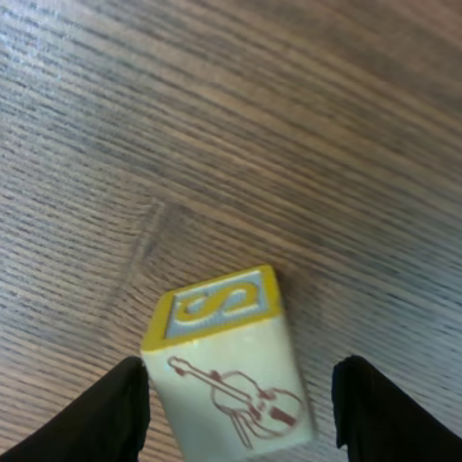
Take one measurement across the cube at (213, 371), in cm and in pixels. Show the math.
Physical size ~ 2.9 cm
Endpoints: (156, 387), (292, 351)
Size in pixels = sqrt((292 - 156)**2 + (387 - 351)**2) = 141 px
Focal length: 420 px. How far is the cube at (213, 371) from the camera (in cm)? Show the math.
Distance = focal length * physical size / size in pixels = 420 * 2.9 / 141 = 8.6 cm
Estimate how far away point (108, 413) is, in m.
0.070
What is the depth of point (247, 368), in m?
0.082
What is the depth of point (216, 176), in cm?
10.3
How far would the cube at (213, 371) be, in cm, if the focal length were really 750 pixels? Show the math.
Distance = focal length * physical size / size in pixels = 750 * 2.9 / 141 = 15.4 cm
